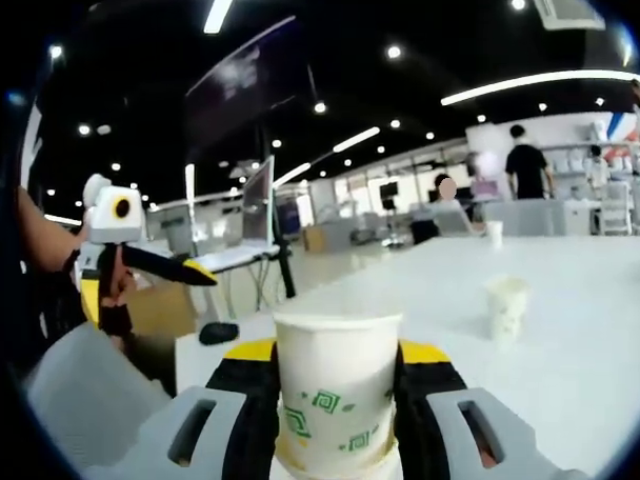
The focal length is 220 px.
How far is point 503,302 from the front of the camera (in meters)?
0.224

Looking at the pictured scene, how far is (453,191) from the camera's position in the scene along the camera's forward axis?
2.194 metres

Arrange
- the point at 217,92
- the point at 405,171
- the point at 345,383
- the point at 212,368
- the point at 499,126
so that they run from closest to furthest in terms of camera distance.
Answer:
the point at 345,383
the point at 212,368
the point at 217,92
the point at 499,126
the point at 405,171

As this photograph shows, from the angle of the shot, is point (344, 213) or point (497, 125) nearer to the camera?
point (497, 125)

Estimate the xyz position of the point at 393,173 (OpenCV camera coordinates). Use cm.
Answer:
(215.8, -200.6, 623.3)

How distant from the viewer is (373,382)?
3.06 inches

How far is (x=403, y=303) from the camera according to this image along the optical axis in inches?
18.30

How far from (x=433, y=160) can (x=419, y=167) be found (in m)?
0.489

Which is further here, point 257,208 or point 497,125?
point 497,125

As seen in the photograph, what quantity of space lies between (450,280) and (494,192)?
303.4 centimetres

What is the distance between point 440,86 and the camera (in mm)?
2882

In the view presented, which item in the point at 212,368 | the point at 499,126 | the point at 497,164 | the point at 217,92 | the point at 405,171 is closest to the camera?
the point at 212,368

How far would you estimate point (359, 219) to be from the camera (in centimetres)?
663.5

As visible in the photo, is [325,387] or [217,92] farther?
[217,92]

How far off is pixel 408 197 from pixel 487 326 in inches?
260.01

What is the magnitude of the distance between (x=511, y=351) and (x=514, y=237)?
3.047 feet

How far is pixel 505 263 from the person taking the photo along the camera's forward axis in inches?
20.44

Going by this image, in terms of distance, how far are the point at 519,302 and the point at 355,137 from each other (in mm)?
5495

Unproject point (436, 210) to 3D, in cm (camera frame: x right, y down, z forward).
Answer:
(132.5, -35.0, 230.9)

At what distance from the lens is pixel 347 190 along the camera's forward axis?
6.595 meters

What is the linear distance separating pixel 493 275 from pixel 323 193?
21.158 ft

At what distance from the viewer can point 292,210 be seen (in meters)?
6.983

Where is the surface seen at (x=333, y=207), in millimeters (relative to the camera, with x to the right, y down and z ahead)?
(386, -949, 6582)
